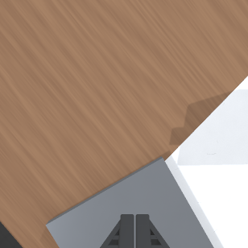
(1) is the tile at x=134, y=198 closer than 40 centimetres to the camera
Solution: yes
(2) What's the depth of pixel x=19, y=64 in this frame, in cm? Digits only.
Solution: 23.7
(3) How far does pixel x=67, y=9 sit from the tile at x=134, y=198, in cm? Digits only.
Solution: 15.6
